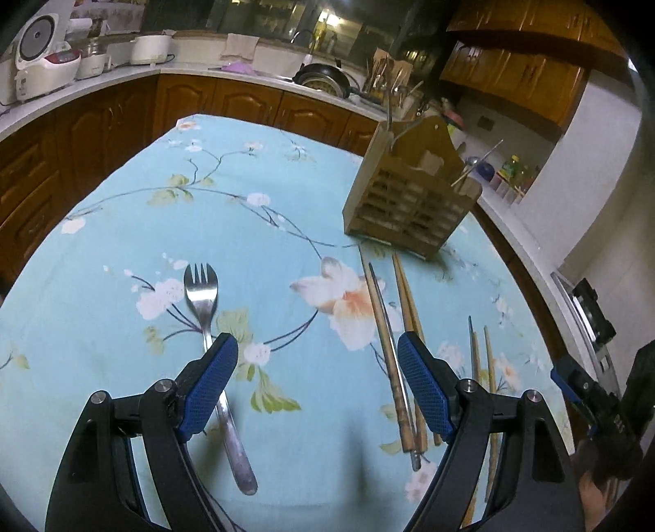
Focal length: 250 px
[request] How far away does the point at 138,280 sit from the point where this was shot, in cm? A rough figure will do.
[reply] about 17 centimetres
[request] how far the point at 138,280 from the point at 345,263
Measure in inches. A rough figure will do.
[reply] about 8 inches
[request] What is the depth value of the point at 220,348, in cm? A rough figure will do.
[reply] about 10 centimetres
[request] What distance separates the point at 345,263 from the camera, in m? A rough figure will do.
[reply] about 0.28 metres
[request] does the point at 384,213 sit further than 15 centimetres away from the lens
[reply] yep
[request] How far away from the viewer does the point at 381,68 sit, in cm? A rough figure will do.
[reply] about 115 centimetres
